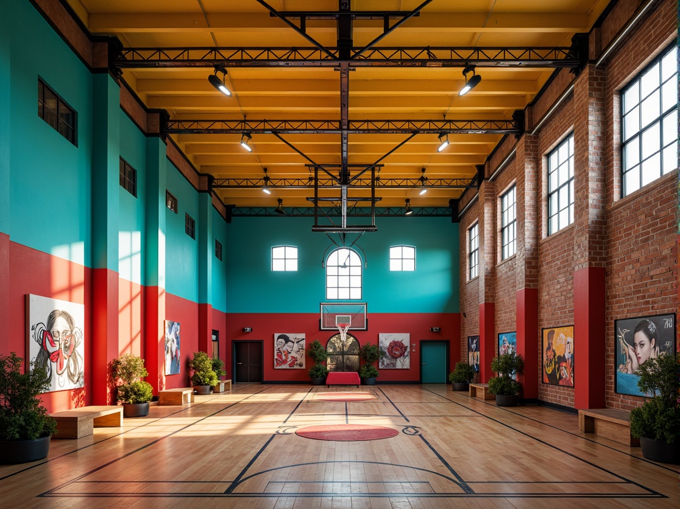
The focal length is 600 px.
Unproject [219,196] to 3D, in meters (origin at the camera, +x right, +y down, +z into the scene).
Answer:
(-5.71, -2.72, 28.17)

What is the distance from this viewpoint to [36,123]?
36.5 feet

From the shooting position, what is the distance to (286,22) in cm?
1191

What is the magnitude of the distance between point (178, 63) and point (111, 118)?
6.81ft

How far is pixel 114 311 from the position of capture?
1425 centimetres

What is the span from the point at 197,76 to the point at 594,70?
10.2 metres

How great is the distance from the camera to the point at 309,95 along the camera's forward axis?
57.9ft

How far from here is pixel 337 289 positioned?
98.8 feet

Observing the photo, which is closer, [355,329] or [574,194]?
[574,194]

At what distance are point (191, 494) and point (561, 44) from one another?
1313 centimetres

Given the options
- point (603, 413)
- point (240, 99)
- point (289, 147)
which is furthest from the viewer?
point (289, 147)

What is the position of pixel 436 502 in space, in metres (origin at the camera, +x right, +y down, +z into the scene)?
(1.11, 2.84, 6.83)

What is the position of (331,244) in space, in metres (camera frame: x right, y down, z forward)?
(-0.45, -0.48, 30.20)

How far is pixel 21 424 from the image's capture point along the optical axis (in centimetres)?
900

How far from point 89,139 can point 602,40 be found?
1173 centimetres

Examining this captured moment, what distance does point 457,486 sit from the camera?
7.60 metres

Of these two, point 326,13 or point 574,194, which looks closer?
point 326,13

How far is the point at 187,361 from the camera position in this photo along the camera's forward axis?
72.9 feet

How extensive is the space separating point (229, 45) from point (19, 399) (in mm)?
9435

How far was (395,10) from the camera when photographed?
13.2m

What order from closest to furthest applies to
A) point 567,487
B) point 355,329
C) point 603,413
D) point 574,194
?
1. point 567,487
2. point 603,413
3. point 574,194
4. point 355,329

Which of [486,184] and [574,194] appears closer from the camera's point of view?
[574,194]

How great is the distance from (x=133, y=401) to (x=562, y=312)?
1125 centimetres
